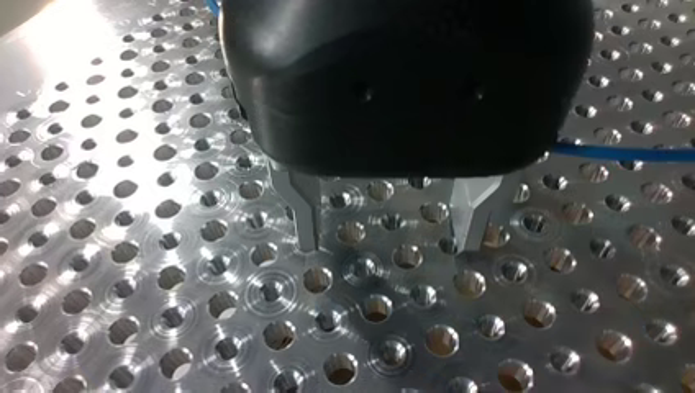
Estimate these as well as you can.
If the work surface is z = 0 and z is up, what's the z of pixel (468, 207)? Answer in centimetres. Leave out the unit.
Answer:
1.8
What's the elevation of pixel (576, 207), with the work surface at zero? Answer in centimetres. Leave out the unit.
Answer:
0.0
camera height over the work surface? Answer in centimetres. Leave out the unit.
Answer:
13.1
